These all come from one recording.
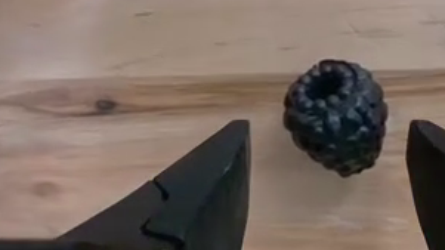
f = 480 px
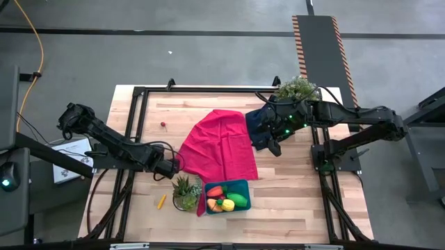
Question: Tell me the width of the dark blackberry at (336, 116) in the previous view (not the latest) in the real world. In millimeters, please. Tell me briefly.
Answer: I'd say 24 mm.

